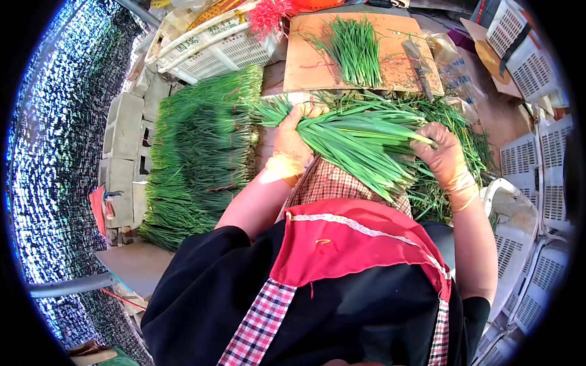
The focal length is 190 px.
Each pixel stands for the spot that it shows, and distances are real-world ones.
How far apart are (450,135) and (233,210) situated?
0.374 meters

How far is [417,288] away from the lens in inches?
5.97

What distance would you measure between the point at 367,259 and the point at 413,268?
0.289ft

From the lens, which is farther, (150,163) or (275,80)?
(150,163)

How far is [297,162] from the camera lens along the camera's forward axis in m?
0.334

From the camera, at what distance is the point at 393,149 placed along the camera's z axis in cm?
31.5

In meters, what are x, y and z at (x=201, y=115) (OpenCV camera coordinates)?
(-0.477, -0.326, 0.857)

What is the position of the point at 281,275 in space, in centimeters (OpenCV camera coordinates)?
(-1.0, 8.4, 14.6)

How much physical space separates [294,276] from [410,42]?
0.799 meters

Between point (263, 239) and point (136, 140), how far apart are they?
1.087m

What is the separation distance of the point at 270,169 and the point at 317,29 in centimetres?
63.0

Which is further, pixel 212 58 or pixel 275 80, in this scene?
pixel 275 80

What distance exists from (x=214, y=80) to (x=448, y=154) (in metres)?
1.057

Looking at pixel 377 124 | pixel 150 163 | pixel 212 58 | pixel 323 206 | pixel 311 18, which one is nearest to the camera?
pixel 323 206

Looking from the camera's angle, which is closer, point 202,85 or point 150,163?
point 202,85

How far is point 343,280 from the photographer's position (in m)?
0.150

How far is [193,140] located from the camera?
87.7 cm

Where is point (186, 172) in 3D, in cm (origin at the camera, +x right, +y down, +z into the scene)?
(-57.9, -2.9, 90.2)

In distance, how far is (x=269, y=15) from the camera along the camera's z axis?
0.453 meters

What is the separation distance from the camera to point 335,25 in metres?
0.520

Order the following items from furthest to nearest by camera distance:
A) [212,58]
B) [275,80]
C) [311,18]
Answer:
1. [275,80]
2. [212,58]
3. [311,18]

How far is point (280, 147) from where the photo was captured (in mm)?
324

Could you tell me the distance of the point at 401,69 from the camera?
47.3 centimetres
